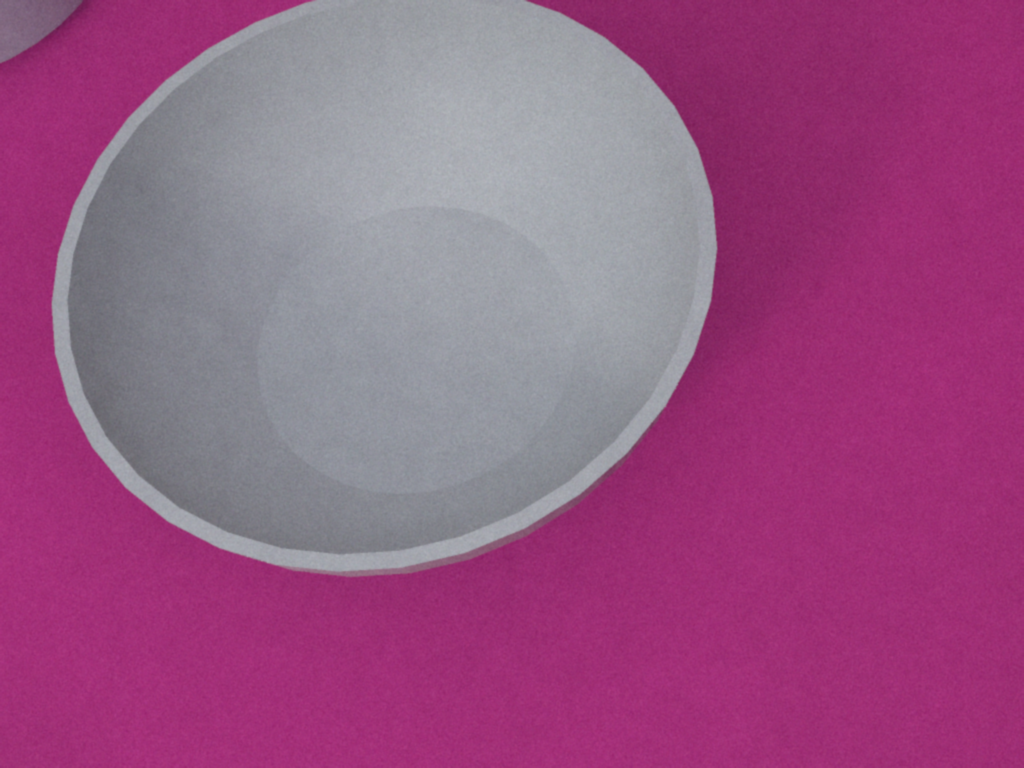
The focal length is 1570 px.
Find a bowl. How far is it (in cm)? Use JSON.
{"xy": [384, 282], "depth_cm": 32.9}
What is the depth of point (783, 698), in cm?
28.4
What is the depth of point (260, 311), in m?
0.329
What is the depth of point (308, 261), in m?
0.334
